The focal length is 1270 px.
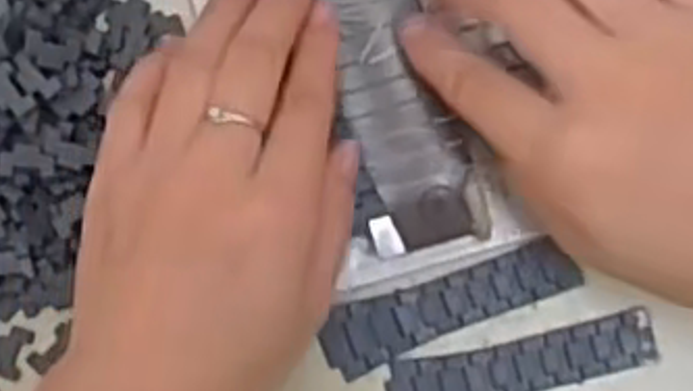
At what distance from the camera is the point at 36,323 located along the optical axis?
419 mm

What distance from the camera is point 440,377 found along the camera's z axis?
412 millimetres

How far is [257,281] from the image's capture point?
0.357 metres

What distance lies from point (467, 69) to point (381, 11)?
0.142 ft

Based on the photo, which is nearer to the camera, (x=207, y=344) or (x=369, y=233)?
(x=207, y=344)

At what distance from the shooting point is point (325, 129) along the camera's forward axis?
0.378 meters

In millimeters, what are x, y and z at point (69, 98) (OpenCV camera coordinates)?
(-90, -32, 410)

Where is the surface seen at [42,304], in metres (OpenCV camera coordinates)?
(-0.101, 0.036, 0.414)

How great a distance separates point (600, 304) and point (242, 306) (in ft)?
0.420

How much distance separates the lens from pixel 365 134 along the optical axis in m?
0.405

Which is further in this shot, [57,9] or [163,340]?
[57,9]

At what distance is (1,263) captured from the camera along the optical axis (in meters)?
0.411

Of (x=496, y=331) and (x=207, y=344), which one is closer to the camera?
(x=207, y=344)

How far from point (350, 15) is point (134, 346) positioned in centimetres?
12.7

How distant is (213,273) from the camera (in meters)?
0.354

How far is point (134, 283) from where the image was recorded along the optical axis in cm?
35.7

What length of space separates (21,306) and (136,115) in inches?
3.45

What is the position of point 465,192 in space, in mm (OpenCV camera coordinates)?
(37, -1, 400)

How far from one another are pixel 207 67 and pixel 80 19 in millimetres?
66

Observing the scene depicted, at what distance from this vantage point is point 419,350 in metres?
0.414

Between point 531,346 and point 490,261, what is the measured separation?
1.20 inches
